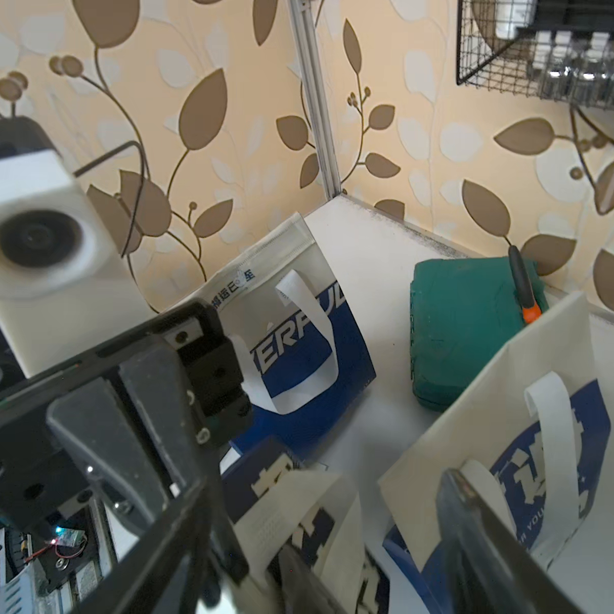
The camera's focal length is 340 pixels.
Suppose you drive the end effector forward by 5.3 in. Would you still come up short of the bag at <277, 297>?
yes
